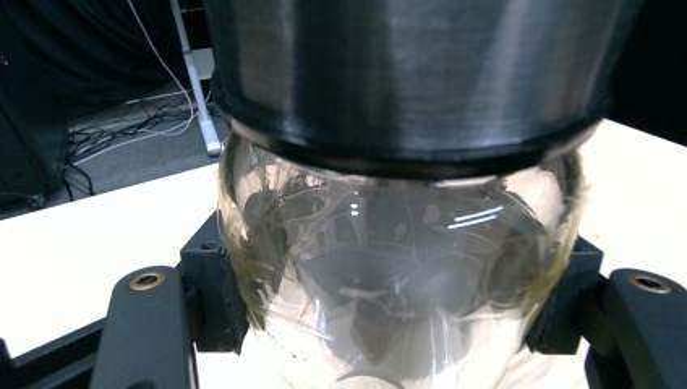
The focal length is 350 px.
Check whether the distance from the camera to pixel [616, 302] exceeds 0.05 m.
yes
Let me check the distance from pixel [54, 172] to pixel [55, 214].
1.35 m
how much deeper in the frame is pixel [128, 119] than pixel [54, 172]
0.57 m
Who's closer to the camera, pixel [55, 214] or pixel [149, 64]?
pixel [55, 214]
